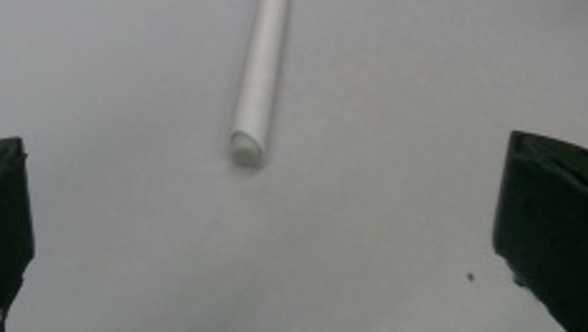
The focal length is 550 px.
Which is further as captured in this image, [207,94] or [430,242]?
[207,94]

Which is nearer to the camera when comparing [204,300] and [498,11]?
[204,300]

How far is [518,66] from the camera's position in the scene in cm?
24.9

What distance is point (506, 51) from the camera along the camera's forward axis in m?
0.25

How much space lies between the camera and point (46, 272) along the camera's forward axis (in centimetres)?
16.1

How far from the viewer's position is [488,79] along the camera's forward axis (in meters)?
0.24

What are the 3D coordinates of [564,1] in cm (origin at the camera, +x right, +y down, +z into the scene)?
(13.0, -8.1, 28.4)

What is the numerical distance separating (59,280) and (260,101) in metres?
0.10

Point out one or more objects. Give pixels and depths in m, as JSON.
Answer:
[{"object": "white stick", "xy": [265, 49], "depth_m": 0.228}]

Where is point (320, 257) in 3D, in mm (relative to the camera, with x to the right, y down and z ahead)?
(7, 29, 180)

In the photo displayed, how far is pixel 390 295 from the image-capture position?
0.578 ft

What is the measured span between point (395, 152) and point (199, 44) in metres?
0.09

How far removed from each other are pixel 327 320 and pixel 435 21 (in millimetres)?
156

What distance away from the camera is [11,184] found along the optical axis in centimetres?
7.7

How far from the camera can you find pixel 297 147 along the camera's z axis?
0.20 metres

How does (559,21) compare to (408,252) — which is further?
(559,21)

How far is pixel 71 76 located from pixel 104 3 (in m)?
0.05

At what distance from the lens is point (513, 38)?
26.1 centimetres
